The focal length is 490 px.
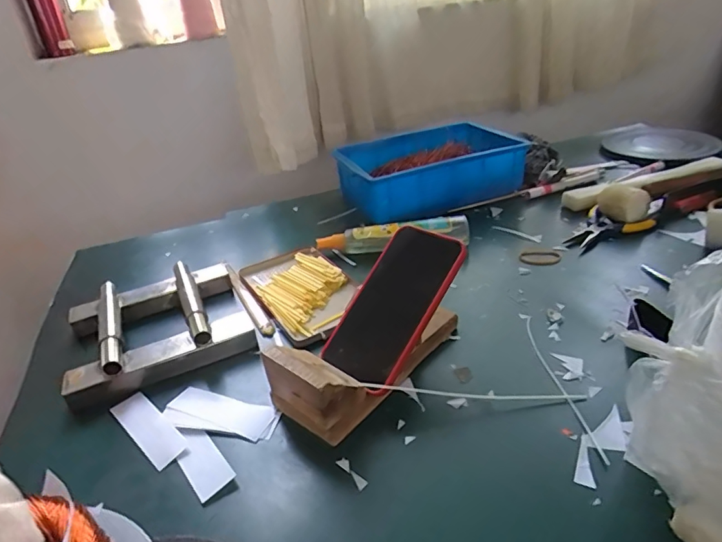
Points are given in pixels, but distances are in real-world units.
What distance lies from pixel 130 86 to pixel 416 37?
2.167ft

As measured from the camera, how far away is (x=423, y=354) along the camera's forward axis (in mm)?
500

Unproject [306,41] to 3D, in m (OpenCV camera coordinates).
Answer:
(-0.115, -0.481, 1.028)

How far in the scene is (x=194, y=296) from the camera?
0.562m

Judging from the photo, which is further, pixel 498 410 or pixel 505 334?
pixel 505 334

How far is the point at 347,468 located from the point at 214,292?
0.336m

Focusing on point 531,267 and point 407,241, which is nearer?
point 407,241

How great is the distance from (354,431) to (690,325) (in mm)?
266

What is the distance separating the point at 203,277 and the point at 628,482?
516mm

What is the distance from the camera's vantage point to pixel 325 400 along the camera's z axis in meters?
0.390

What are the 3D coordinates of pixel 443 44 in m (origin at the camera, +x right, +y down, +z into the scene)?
(0.196, -0.536, 1.171)

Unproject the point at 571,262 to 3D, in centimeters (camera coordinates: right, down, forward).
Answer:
(27.0, -1.0, 63.8)

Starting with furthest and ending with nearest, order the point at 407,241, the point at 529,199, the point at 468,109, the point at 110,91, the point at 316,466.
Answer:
the point at 468,109
the point at 110,91
the point at 529,199
the point at 407,241
the point at 316,466

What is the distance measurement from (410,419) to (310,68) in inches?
33.58

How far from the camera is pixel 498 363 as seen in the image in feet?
1.609

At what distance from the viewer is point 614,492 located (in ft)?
1.180

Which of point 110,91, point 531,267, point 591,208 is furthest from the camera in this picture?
point 110,91

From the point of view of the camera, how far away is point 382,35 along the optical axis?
3.600 feet

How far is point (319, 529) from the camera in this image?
35.4 cm

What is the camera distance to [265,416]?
0.449m

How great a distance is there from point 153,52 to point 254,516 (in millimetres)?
999

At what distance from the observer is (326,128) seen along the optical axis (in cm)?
109.8

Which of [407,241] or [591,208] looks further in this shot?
[591,208]
